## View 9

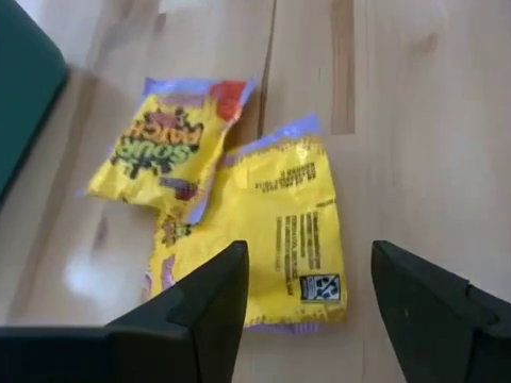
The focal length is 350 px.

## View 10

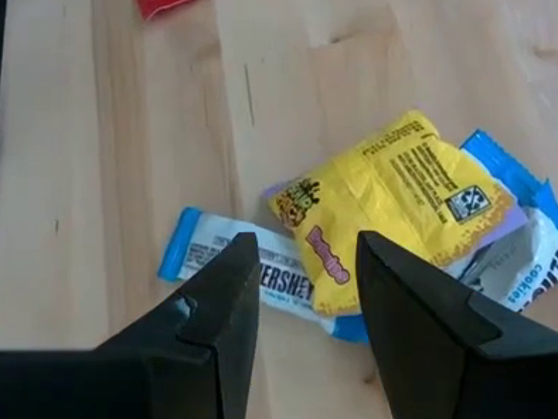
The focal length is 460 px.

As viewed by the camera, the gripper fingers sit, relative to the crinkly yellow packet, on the left.
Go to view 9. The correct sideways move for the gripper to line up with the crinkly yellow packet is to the left.
